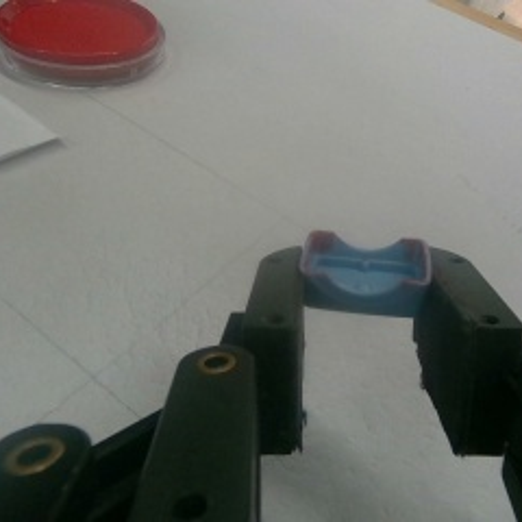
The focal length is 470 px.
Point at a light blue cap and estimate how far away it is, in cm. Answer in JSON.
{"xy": [364, 270], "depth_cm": 8.2}
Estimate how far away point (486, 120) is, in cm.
27.6
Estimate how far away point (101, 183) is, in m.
0.18
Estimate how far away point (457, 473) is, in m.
0.14
